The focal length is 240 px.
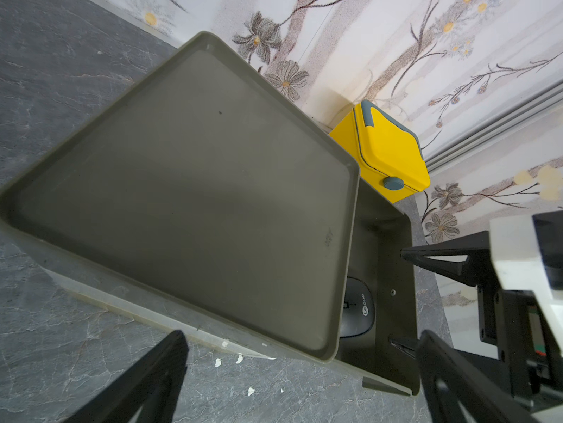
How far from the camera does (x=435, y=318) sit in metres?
0.61

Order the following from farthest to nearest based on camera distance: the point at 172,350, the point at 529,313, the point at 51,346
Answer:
the point at 51,346, the point at 529,313, the point at 172,350

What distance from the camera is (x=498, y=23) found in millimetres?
469

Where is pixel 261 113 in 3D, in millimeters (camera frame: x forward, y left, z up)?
(223, 18, 86)

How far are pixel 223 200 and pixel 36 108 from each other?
12.60 inches

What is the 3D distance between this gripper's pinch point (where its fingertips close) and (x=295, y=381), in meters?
0.32

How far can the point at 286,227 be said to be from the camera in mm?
191

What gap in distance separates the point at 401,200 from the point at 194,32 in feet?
2.29

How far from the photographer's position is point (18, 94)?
12.30 inches

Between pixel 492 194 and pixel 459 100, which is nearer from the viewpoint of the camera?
pixel 459 100

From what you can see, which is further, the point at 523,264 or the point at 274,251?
the point at 274,251

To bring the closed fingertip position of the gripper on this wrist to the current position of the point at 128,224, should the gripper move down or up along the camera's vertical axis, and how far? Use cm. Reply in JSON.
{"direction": "up", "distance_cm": 4.3}

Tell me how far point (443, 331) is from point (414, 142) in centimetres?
48.5

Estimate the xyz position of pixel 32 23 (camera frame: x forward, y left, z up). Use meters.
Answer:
(0.350, 0.340, 0.242)

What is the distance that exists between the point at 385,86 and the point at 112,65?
0.59m

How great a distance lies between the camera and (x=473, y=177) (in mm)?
729

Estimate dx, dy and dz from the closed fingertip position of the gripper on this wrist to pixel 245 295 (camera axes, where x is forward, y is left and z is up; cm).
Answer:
(6.0, 3.0, -0.1)

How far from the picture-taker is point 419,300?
1.985 ft

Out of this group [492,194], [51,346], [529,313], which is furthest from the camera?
[492,194]

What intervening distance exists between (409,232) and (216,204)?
26.2 cm

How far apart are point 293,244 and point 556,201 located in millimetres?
789

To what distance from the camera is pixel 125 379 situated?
7.2cm

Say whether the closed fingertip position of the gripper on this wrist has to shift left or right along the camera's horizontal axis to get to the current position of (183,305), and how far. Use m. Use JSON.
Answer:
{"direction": "left", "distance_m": 0.059}

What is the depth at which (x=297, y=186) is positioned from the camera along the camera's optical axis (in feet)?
0.70

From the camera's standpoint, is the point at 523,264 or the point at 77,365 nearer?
the point at 523,264

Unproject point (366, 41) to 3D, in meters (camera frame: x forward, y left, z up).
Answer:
(0.505, -0.189, 0.352)

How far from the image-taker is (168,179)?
0.16 m
